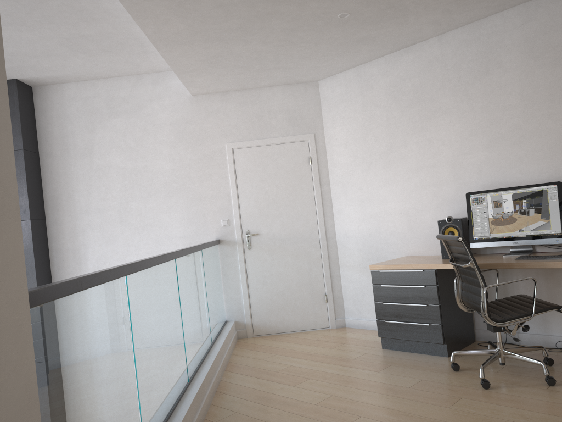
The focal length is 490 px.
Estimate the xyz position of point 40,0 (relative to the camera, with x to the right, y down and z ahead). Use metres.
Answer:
(-1.74, -1.52, 3.53)

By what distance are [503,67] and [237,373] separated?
3.32 m

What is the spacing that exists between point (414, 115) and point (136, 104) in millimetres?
2965

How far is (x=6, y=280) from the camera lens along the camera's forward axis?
3.88 feet

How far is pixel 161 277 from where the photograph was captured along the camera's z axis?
2.91 metres

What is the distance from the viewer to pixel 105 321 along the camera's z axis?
199 cm

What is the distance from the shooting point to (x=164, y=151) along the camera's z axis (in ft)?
17.6

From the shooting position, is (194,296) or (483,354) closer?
(483,354)

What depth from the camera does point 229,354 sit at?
456 cm

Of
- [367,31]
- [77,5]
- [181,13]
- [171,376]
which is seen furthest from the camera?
[367,31]

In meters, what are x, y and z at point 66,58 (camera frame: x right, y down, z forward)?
(-2.06, -1.46, 4.67)

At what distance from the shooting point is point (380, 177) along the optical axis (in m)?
4.85

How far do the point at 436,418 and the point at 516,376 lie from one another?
874 mm

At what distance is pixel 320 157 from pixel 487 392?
2.96 m

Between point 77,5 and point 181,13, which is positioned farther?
point 77,5

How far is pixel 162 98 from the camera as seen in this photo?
5.36 meters

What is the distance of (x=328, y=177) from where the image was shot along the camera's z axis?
532 centimetres

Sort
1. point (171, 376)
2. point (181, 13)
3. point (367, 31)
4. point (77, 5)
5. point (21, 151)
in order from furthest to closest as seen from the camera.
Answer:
point (21, 151) > point (367, 31) > point (77, 5) > point (181, 13) > point (171, 376)

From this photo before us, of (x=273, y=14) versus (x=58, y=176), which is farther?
(x=58, y=176)

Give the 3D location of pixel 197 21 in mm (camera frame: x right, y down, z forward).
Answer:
(-596, -1350, 3465)

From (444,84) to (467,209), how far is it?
1136mm

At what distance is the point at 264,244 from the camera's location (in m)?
5.31

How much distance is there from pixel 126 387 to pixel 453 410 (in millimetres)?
1890
